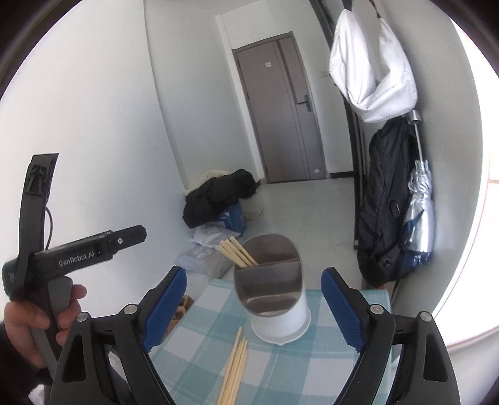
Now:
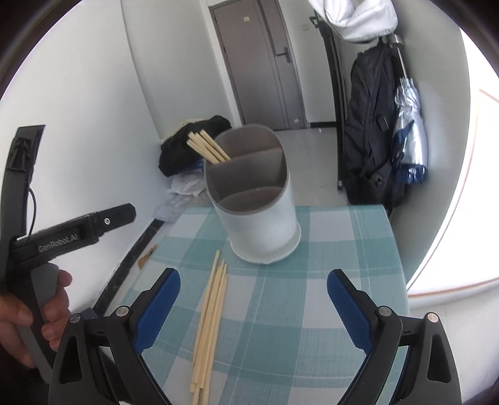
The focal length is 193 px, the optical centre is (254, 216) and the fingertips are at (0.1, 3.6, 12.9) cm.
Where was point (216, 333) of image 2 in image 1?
[236, 392]
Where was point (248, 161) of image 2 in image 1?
[270, 270]
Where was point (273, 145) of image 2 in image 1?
[292, 254]
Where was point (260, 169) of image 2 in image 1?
[280, 277]
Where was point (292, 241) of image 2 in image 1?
[302, 327]
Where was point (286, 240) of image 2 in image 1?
[297, 328]
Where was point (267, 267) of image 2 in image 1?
[280, 346]
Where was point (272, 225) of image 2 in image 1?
[287, 317]
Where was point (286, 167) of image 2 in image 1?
[301, 275]
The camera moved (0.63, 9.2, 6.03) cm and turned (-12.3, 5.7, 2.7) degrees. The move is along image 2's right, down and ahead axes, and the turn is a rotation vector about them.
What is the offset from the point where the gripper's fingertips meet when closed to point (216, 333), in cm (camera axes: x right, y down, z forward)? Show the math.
Match in image 1: (236, 392)
Lens distortion: too large to triangulate
Depth by eye: about 20.9 cm
Right of the camera: about -4.9 cm
Down from the camera: about 15.0 cm
From the fingertips = (right, down, depth) - fingertips = (-4.9, 15.0, 20.9) - (0.1, 3.6, 12.9) = (-5.0, 11.4, 8.0) cm
Is that point where the fingertips would close? no
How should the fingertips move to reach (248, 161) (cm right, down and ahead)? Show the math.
Match in image 1: (270, 270)
Lens distortion: small
Without the rotation = (270, 270) rotated by (12.3, -5.7, -2.7) degrees = (252, 227)
Shift in y = 227 - 161 = 66 px
Pixels from centre = 227 - 216 = 11 px
Depth = (focal length * move down - pixels from centre * move ahead) / shift = (193 * 9.2 - 11 * 6.03) / 66 = (1775.6 - 66.33) / 66 = 1709.27 / 66 = 25.9 cm
Right of the camera: about -1.0 cm
Down from the camera: about -7.6 cm
From the fingertips = (right, down, depth) - fingertips = (-1.0, -7.6, 25.9) - (0.1, 3.6, 12.9) = (-1.1, -11.2, 13.0) cm
Is that point where the fingertips would close? no
